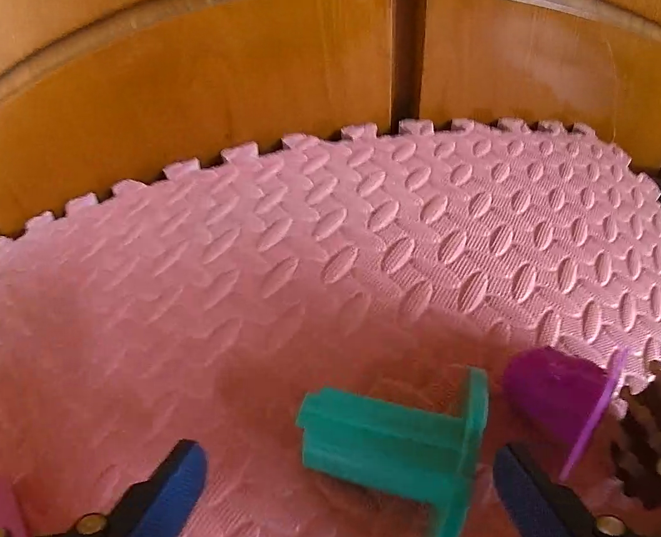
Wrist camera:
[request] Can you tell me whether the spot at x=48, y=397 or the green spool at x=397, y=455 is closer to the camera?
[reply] Going with the green spool at x=397, y=455.
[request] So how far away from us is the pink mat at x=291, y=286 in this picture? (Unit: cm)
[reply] The pink mat at x=291, y=286 sits about 19.2 centimeters away.
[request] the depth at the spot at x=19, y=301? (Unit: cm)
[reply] Estimated at 20.4 centimeters.
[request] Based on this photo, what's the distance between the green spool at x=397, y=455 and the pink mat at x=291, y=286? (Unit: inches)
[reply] Approximately 4.1 inches.
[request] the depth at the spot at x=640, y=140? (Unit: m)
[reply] Close to 0.326 meters.
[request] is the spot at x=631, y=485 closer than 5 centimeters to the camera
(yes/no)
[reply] no
